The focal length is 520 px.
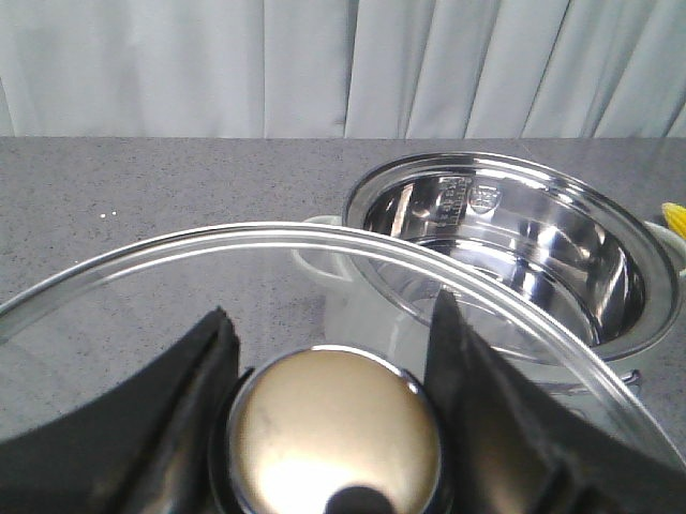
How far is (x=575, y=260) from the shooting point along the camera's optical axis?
1.478 ft

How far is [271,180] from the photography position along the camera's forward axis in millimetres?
663

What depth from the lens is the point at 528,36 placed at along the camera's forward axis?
2.356 ft

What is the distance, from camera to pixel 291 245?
0.21m

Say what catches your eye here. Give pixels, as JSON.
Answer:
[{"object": "corn", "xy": [675, 220]}, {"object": "glass lid", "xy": [214, 273]}]

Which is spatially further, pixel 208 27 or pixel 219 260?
pixel 208 27

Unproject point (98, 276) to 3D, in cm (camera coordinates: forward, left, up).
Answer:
(17.5, 8.2, -1.4)

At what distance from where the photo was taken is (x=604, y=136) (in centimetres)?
85.4

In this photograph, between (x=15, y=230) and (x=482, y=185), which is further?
(x=15, y=230)

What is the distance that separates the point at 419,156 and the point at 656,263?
197 mm

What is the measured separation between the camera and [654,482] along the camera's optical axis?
0.07 m

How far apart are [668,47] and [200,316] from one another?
0.75 m

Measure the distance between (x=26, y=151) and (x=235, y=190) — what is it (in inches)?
10.55

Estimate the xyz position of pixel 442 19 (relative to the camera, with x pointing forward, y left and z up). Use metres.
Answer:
(0.682, -0.127, 0.276)

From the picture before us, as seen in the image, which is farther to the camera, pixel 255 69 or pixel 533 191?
pixel 255 69

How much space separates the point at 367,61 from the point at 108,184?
357mm

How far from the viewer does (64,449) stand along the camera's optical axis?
0.223 feet

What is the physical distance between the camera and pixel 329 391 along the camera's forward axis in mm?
101
